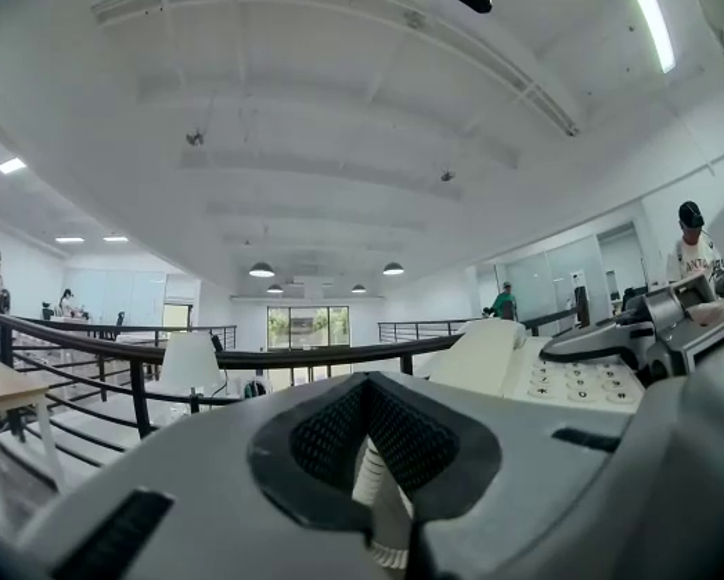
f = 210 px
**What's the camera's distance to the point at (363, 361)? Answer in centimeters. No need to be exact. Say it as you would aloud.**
one hundred six centimetres

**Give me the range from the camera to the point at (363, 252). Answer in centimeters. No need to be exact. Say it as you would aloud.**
five hundred eighty-seven centimetres

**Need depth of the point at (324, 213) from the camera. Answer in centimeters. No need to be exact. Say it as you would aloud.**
four hundred twenty-nine centimetres

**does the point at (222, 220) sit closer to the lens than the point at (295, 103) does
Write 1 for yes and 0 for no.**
0

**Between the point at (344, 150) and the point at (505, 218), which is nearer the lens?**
the point at (344, 150)

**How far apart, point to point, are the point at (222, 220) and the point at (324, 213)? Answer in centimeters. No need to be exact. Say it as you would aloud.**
two hundred twenty-nine centimetres

